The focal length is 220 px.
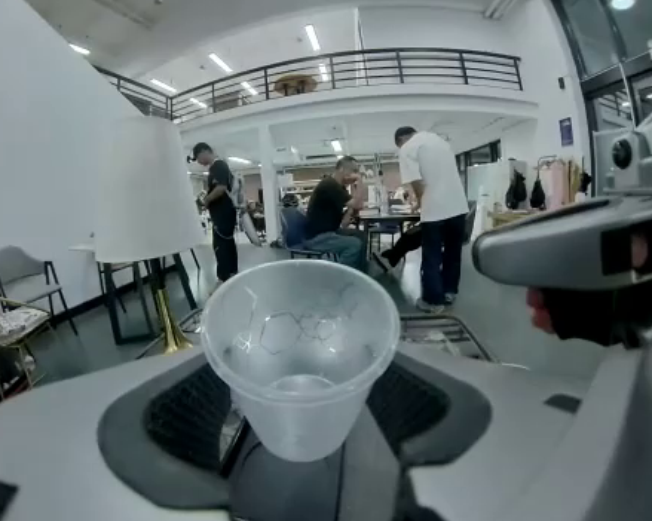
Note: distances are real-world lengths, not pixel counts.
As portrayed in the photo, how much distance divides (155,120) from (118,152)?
0.058 meters

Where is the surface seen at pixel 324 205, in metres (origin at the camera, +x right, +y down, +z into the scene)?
(-0.007, -0.490, 1.964)

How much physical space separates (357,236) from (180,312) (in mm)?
1719

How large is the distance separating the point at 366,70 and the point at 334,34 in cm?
276.6

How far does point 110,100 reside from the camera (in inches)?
55.28

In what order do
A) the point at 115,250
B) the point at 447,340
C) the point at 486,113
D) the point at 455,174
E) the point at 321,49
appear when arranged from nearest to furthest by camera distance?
the point at 115,250, the point at 447,340, the point at 455,174, the point at 486,113, the point at 321,49

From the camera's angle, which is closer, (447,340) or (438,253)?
(447,340)

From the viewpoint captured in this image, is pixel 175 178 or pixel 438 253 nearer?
pixel 175 178

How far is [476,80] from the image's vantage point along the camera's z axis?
3219 mm

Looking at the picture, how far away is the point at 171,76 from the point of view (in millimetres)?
4740

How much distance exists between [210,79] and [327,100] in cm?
573.2

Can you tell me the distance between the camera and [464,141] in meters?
5.672

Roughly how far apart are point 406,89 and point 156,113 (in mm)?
5337

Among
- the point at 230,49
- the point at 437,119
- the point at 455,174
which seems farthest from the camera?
the point at 230,49

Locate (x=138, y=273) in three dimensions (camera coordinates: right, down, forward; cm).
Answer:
(-105.6, 10.2, 102.1)

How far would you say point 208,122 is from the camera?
3.617 m

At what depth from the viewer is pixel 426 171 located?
5.039 feet

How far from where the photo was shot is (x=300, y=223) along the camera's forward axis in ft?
6.991

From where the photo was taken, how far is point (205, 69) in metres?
4.975

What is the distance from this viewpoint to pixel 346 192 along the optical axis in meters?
1.975

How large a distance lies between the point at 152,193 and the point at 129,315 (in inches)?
84.12

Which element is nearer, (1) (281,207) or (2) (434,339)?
(2) (434,339)

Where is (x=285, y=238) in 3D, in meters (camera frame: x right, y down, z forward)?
(-0.383, -0.213, 2.121)
